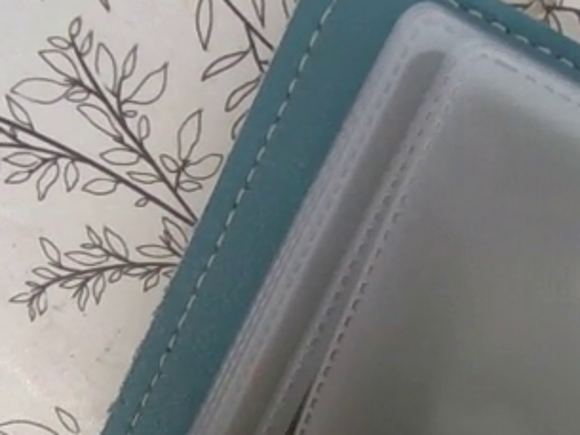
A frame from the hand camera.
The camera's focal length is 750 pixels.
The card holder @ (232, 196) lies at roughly 96 mm from the camera.
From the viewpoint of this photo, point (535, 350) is 82 mm away.
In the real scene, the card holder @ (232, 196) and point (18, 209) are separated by 31 mm, point to point.
